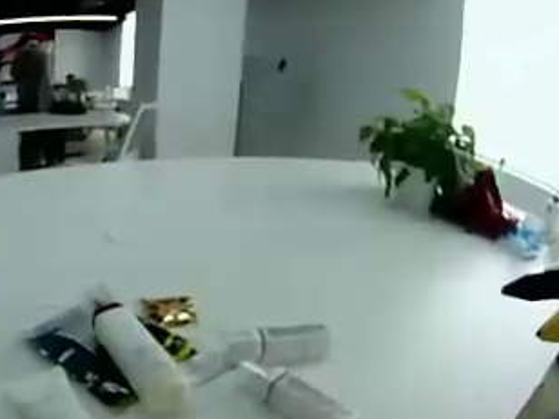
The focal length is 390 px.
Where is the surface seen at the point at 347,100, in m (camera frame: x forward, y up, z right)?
(3.117, 0.916, 0.594)

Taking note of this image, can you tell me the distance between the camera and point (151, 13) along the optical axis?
270.9cm

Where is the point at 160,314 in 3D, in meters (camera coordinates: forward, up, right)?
(0.421, -0.122, -0.138)

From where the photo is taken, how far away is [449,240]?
93.6 cm

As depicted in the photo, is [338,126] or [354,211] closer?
[354,211]

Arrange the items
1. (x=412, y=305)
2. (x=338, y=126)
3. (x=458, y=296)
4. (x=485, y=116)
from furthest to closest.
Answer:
(x=338, y=126) > (x=485, y=116) > (x=458, y=296) > (x=412, y=305)

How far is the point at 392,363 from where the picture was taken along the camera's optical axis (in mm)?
414

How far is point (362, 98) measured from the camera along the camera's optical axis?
300.5cm

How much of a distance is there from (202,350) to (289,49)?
356.0 cm

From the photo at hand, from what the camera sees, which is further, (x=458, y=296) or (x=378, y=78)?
(x=378, y=78)

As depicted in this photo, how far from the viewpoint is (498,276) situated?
768mm

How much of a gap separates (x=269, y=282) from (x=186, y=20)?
276.4 cm

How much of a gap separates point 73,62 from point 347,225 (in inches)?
234.26

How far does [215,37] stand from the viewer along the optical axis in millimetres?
2905

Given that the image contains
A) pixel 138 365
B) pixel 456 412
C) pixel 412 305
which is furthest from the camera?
pixel 412 305

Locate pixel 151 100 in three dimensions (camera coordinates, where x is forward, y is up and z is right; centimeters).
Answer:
(285.9, 89.5, -96.1)

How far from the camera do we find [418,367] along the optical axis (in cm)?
41.5

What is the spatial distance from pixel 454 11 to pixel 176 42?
6.828ft

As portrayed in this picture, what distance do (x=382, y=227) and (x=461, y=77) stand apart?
2075 mm

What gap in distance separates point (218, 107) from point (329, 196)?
229.1 cm

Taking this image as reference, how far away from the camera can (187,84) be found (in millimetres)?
2904

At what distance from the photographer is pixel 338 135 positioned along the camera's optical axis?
127.01 inches

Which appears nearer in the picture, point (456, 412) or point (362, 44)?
point (456, 412)
